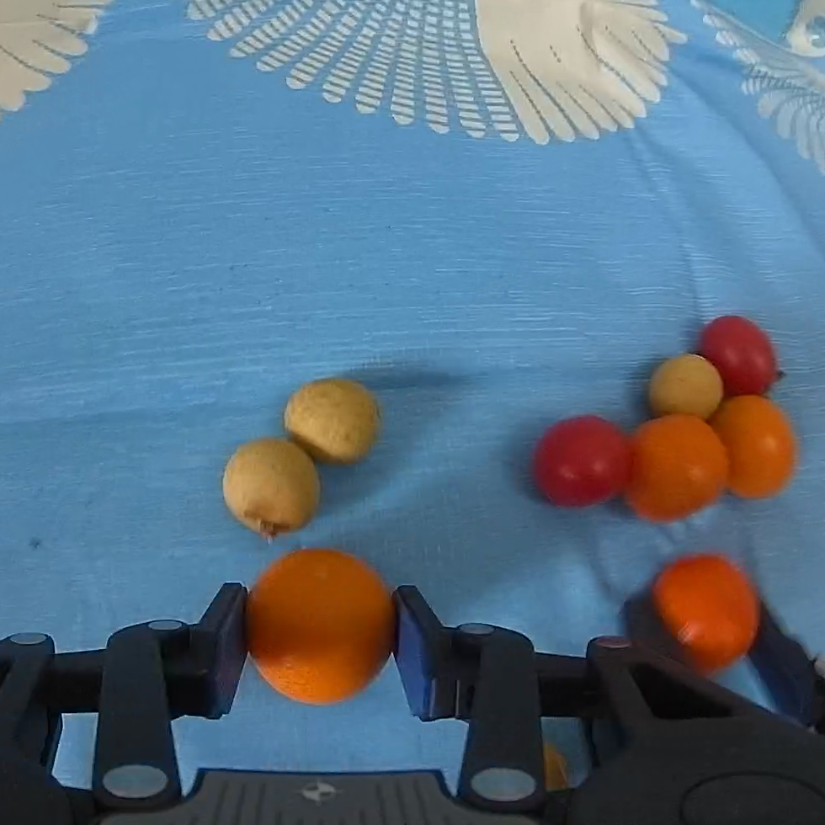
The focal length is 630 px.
Input: Assuming grippers parked at each side edge of the image and the closer one picks things up, will the left gripper pick up the yellow fruit near (273,487)?
Output: yes
Input: If the camera swivels sideways, in which direction, right or left, does the blue cloth near (25,221) get centred before it is lost?
Output: left
